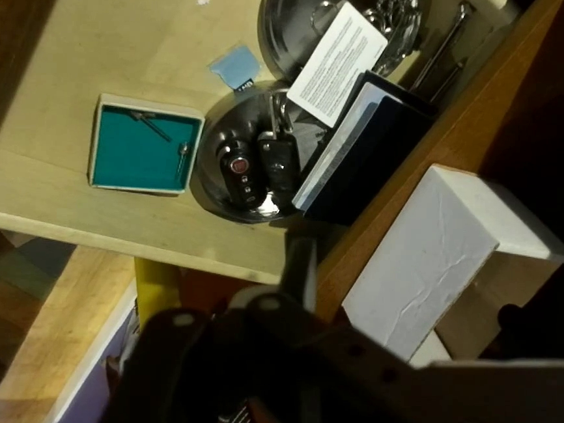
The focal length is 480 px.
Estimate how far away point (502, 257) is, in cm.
36.4
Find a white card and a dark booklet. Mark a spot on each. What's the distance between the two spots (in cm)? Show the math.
White card: pixel (338, 64), depth ≈ 37.8 cm
Dark booklet: pixel (365, 148), depth ≈ 39.6 cm
Gap across the image ≈ 6.8 cm
Depth gap = 39.6 − 37.8 = 1.8 cm
Total distance = √(gap across the image² + depth gap²) = √(6.8² + 1.8²) = 7.0 cm
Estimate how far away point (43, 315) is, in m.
1.67
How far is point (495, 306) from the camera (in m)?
0.37
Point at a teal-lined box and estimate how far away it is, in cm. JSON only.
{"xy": [140, 144], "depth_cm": 36.5}
